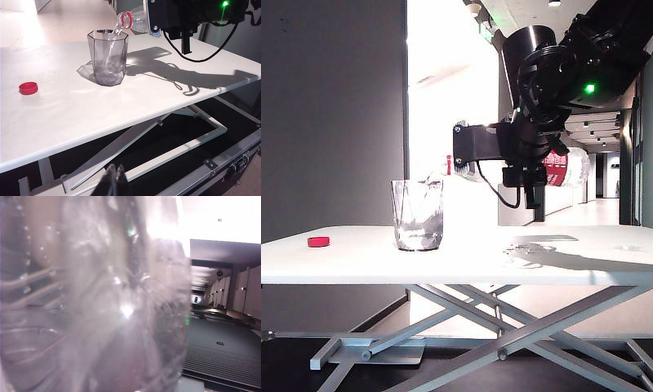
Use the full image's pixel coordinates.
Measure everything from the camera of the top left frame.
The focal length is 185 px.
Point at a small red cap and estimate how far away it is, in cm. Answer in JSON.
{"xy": [28, 88], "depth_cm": 36.2}
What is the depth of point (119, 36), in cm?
39.7
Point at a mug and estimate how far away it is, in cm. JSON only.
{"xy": [108, 61], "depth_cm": 37.1}
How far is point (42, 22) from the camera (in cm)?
381.5
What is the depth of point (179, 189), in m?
0.488
